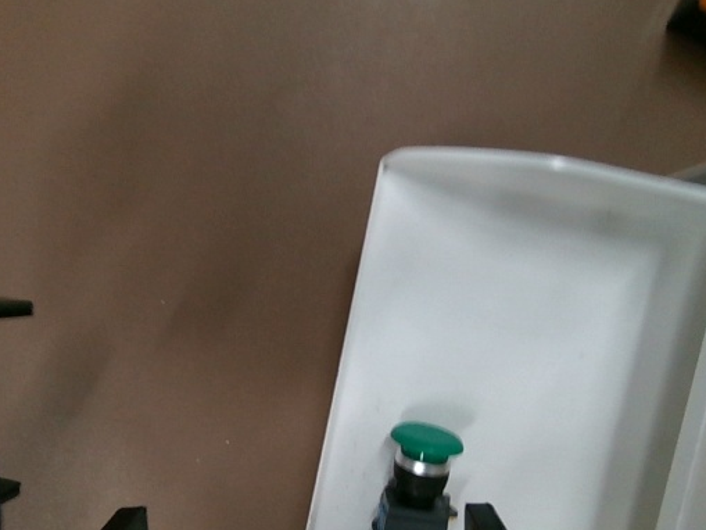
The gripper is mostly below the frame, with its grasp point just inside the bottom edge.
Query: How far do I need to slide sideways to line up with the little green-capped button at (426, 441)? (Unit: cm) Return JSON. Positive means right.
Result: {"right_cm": 5.5}
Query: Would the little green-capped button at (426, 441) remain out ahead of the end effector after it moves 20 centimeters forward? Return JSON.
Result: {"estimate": false}
